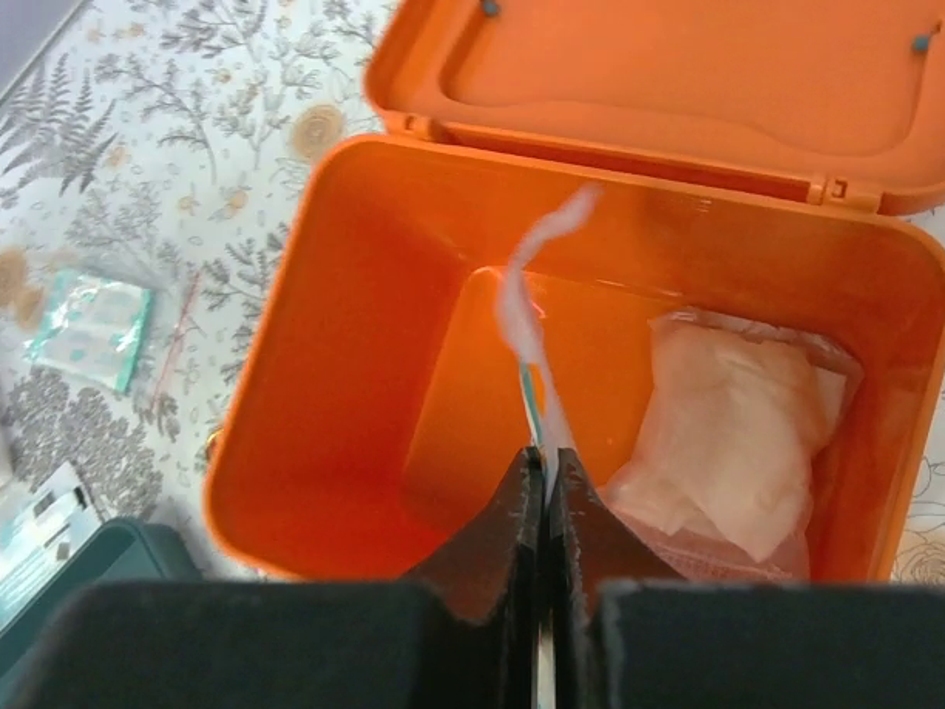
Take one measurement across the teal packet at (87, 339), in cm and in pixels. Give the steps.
True span ≈ 6.5 cm
Edges: (75, 375), (108, 279)
Span in the image = √((108 − 75)² + (375 − 279)²) = 102 px
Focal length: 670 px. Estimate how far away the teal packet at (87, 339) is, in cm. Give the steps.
Depth = focal length × true span ÷ span in the image = 670 × 6.5 ÷ 102 = 42.7 cm
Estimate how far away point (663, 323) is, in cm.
31.1
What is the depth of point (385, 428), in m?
0.325
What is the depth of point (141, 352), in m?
0.420
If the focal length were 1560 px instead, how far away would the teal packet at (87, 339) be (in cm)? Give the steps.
Depth = focal length × true span ÷ span in the image = 1560 × 6.5 ÷ 102 = 99.4 cm
